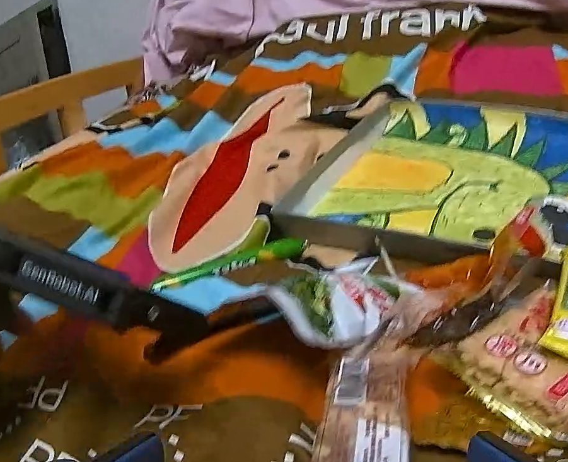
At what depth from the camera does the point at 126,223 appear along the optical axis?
0.470 metres

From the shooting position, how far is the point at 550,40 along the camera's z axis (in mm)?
553

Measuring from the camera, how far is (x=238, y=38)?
94.3 cm

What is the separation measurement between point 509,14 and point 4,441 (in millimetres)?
789

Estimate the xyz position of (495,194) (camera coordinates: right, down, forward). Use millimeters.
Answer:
(197, -40, 413)

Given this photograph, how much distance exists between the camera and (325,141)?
0.554 m

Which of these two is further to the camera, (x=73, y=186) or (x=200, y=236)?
(x=73, y=186)

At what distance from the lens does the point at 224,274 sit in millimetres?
378

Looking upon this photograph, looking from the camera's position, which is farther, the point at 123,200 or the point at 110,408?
the point at 123,200

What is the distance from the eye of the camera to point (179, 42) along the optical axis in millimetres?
905

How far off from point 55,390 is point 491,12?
2.389ft

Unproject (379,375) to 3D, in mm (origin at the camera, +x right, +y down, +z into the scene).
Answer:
(44, 66, 206)

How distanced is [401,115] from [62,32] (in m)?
1.388

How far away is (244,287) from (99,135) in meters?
0.412

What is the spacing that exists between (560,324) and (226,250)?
11.67 inches

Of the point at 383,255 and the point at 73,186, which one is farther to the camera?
the point at 73,186

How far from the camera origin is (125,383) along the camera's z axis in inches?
10.35

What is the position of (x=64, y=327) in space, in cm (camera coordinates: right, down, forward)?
(-15.7, 6.2, 30.5)

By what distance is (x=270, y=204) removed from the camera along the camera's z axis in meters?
0.461

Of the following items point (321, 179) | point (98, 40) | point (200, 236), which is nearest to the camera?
point (200, 236)

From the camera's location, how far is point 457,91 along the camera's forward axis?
0.553m

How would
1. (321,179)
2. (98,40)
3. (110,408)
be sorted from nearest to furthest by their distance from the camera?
1. (110,408)
2. (321,179)
3. (98,40)

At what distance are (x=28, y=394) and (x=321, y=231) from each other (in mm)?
267
